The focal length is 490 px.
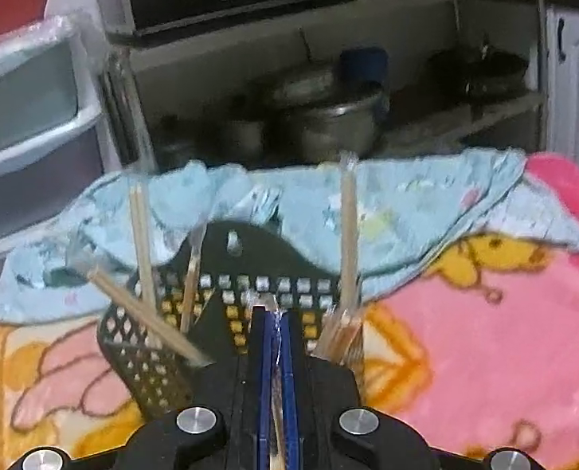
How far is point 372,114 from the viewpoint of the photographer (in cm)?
102.8

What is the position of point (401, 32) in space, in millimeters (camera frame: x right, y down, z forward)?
(356, -628, 1410)

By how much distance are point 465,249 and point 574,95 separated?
3.461 ft

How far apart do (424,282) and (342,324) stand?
285 mm

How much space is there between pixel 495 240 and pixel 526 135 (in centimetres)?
109.8

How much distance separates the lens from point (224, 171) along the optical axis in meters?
0.651

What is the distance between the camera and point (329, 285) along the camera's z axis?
1.097 feet

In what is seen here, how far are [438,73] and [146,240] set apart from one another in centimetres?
124.3

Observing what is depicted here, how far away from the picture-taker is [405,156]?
1.116 m

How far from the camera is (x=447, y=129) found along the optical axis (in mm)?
1162

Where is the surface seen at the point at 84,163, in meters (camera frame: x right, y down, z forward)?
(-0.378, -0.128, 0.839)

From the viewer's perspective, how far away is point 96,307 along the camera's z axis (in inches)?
20.73

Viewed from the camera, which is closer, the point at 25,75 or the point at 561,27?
the point at 25,75

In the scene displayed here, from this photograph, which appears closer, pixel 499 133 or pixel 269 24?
pixel 269 24

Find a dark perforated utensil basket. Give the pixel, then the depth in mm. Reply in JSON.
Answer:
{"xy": [151, 357], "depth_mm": 318}

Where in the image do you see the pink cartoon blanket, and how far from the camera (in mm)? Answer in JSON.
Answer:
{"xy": [557, 397], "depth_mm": 331}

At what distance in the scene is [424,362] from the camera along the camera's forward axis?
39.6 centimetres

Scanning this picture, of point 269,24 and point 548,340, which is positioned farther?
point 269,24

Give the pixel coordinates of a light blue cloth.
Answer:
[368,195]

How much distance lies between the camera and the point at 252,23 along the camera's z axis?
80.7cm
